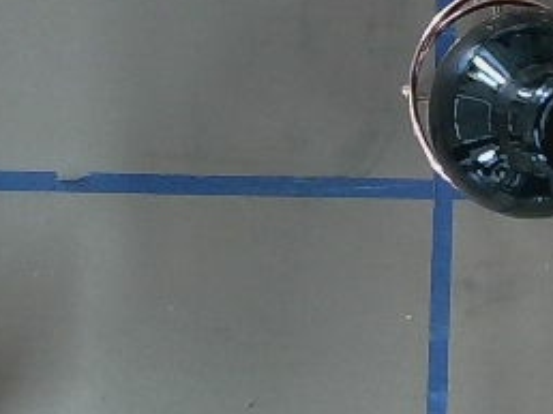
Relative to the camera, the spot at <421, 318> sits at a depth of 19.3 in.
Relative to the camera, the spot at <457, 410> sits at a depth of 19.4 in.
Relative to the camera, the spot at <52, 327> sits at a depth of 20.4 in.
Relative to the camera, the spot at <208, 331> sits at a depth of 20.0 in.
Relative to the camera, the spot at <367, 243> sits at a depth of 19.3 in.
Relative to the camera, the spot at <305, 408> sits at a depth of 19.8 in.
